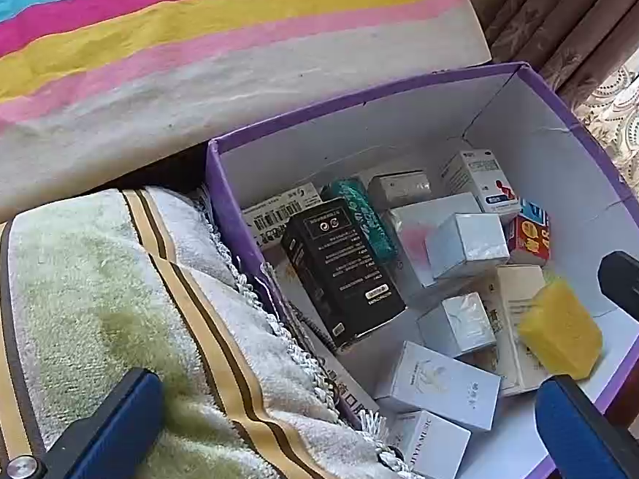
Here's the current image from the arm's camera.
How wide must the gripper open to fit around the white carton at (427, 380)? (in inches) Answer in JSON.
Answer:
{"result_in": 1.5}
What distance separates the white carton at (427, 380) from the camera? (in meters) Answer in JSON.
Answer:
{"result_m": 0.285}
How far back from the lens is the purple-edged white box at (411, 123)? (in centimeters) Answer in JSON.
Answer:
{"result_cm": 34.8}
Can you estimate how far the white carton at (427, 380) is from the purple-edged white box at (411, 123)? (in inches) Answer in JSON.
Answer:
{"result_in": 7.7}
